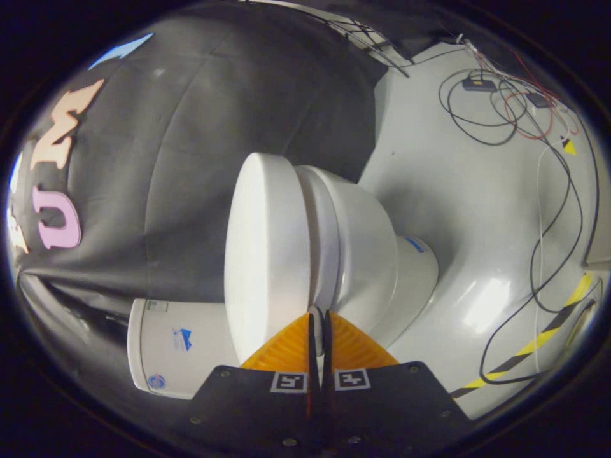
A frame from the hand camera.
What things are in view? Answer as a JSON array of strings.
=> ["toilet", "gripper fingers", "letters", "cables", "dark sheet", "striped tape", "floor"]
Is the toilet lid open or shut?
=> The toilet lid is shut.
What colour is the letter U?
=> The letter U is pinkish purple.
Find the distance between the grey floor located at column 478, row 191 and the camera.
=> Estimated at 386 mm.
